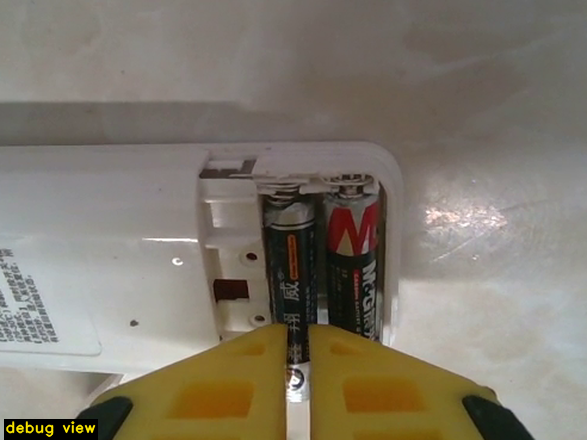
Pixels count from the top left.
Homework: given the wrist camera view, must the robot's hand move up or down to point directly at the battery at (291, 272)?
up
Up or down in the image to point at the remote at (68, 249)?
up
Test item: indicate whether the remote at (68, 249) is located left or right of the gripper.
left
